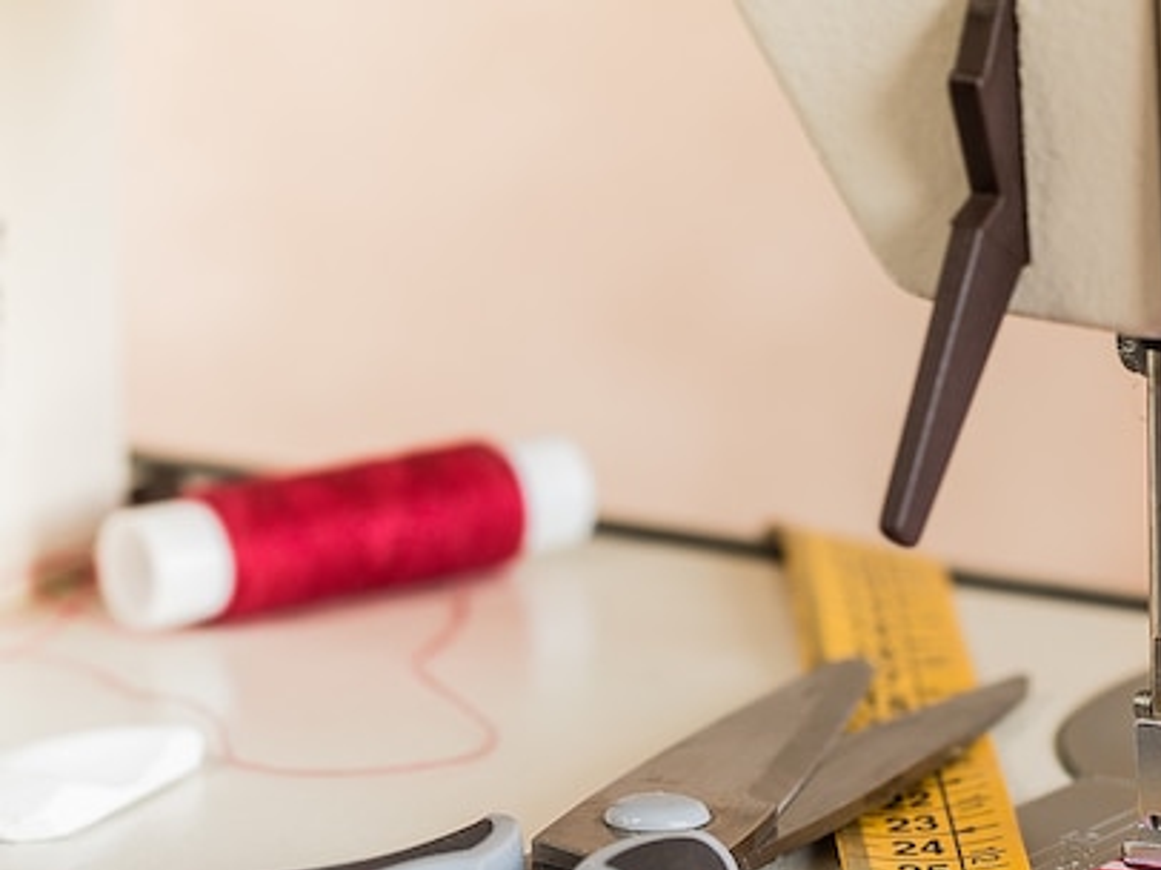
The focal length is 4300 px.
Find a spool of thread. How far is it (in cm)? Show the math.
Pixel: (341, 530)
Opposite edges: (101, 576), (593, 485)
Size in pixels = √((593 - 101)² + (576 - 485)²) = 500 px
Physical size ≈ 6.5 cm
Depth = focal length × physical size / size in pixels = 4300 × 6.5 / 500 = 55.9 cm
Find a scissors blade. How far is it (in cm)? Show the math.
Pixel: (724, 765)
Opposite edges: (536, 862), (867, 688)
Size in pixels = √((867 - 536)² + (862 - 688)²) = 374 px
Physical size ≈ 4.0 cm
Depth = focal length × physical size / size in pixels = 4300 × 4.0 / 374 = 46.0 cm
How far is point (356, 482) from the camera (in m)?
0.563
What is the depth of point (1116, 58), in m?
0.403
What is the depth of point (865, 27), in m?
0.417
